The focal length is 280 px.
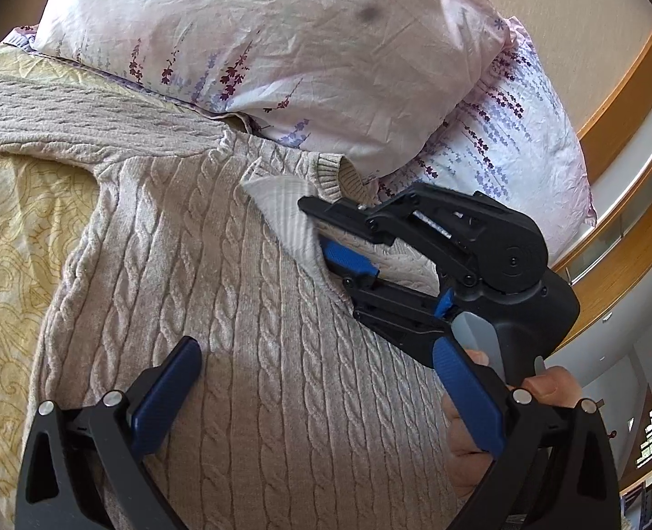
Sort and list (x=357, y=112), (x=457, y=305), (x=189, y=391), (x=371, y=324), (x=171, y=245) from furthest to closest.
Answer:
(x=357, y=112) → (x=371, y=324) → (x=457, y=305) → (x=171, y=245) → (x=189, y=391)

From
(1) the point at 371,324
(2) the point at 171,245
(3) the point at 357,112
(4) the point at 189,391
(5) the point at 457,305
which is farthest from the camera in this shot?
(3) the point at 357,112

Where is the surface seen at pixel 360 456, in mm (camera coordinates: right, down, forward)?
(19, 104, 126)

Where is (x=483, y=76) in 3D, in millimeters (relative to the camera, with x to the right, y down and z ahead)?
(239, -279, 297)

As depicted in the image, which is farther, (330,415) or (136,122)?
(136,122)

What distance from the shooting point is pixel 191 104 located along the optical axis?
231 millimetres

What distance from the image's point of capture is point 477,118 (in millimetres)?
313

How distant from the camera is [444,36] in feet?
0.662

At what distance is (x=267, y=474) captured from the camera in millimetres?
92

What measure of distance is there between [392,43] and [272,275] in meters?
0.238

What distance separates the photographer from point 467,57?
228 millimetres

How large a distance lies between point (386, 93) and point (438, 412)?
301 millimetres

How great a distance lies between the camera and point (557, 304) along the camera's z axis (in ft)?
0.357

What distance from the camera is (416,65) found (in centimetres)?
22.1

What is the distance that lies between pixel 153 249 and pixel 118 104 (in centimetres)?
16.3

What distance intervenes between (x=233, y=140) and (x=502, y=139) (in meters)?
0.355

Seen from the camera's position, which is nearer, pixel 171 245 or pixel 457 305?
pixel 171 245

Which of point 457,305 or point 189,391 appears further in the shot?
point 457,305

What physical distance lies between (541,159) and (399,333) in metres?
0.378

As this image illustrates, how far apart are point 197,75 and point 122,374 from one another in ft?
0.812

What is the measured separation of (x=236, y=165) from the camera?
0.191 m

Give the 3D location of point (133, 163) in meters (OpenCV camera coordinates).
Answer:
(-0.104, -0.055, 0.117)

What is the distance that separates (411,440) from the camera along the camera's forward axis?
154 millimetres
